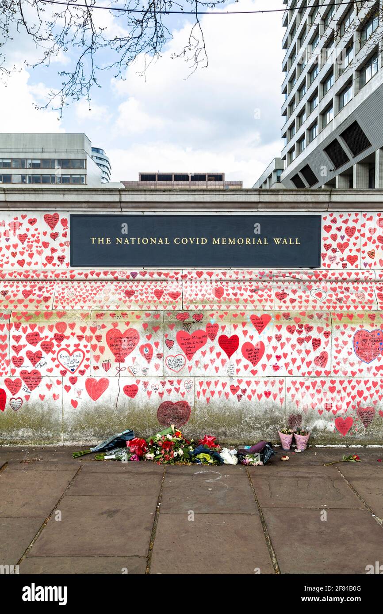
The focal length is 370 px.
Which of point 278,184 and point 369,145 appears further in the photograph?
point 278,184

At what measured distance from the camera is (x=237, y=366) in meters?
5.87

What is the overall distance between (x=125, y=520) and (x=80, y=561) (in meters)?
0.71

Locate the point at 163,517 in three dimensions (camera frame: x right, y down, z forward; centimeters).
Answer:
(-29, 221, 391)

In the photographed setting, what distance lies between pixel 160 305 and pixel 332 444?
3.48 meters

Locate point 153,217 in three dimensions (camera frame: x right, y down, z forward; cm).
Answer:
(-63, -148, 617)

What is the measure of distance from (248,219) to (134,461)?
13.6 ft

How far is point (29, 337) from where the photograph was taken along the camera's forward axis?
589 centimetres

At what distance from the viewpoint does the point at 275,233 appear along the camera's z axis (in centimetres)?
618

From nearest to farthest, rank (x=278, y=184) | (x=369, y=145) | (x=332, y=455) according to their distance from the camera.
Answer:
(x=332, y=455), (x=369, y=145), (x=278, y=184)

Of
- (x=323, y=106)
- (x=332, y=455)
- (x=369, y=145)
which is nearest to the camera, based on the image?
(x=332, y=455)

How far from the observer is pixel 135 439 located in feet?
18.4

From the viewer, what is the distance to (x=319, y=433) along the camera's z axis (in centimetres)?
583

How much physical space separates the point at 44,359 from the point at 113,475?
214 cm

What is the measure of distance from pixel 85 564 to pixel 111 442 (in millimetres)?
2453

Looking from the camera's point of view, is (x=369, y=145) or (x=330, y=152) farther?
(x=330, y=152)

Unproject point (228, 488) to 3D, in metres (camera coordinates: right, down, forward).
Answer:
(0.46, 2.22, 4.55)

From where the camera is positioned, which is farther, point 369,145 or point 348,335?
point 369,145

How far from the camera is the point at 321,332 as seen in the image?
587cm

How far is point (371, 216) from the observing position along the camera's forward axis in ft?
20.0

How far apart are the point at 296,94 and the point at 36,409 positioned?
155 feet

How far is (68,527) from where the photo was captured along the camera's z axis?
148 inches

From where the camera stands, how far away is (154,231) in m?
6.17
